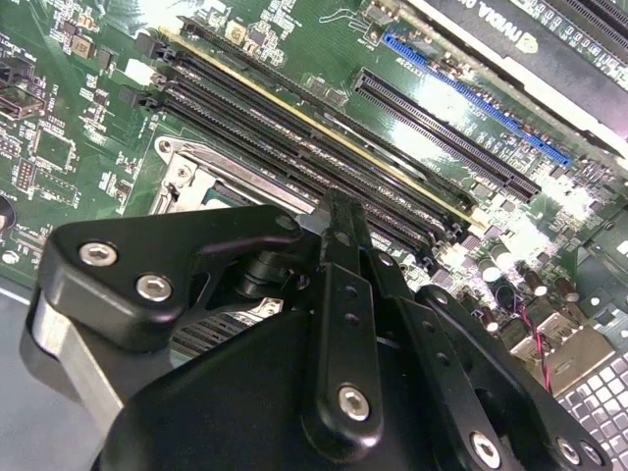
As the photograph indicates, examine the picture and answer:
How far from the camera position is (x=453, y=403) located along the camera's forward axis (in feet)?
0.237

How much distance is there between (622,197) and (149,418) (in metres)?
0.202

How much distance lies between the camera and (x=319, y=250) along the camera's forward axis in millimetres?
115

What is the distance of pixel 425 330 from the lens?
91 mm

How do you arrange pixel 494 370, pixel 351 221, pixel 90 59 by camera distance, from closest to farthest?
1. pixel 494 370
2. pixel 351 221
3. pixel 90 59

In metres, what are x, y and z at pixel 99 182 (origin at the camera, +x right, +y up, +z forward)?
(-0.102, 0.025, 0.185)

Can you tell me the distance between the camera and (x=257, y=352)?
7.2cm

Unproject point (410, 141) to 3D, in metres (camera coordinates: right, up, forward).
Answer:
(0.042, 0.039, 0.166)

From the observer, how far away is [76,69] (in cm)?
16.1

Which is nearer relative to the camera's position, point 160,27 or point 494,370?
point 494,370

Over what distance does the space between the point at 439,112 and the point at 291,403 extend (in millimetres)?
135

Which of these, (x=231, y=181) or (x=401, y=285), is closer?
(x=401, y=285)

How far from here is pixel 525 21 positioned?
0.272 ft

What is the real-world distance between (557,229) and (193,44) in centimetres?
17.9

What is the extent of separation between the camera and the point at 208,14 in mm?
149

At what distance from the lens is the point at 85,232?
0.073 m

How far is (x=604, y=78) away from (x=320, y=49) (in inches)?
3.84

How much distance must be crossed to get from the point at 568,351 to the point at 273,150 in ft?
0.554

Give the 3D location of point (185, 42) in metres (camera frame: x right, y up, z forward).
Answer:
(-0.049, 0.074, 0.150)

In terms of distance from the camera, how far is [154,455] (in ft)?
0.162

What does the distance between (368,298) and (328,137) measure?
0.092 metres

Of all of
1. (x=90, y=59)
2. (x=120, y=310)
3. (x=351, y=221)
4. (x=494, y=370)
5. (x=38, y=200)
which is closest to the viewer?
(x=120, y=310)

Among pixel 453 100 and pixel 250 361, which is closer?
pixel 250 361
